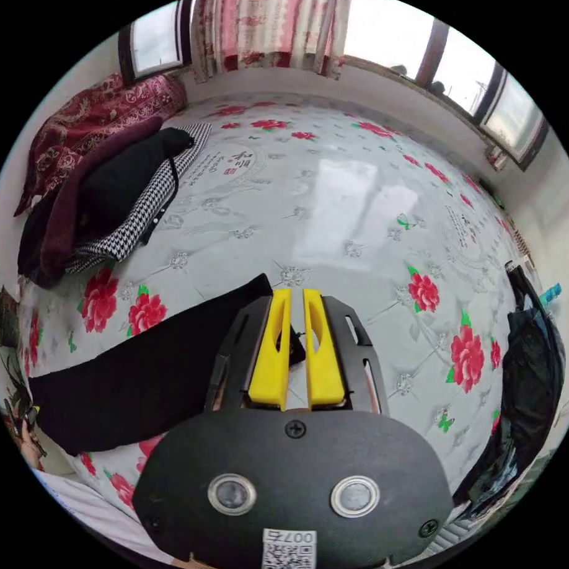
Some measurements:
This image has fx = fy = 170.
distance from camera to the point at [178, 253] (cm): 30
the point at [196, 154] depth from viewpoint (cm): 45
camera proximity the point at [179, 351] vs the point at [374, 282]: point at [179, 351]
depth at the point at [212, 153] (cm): 47
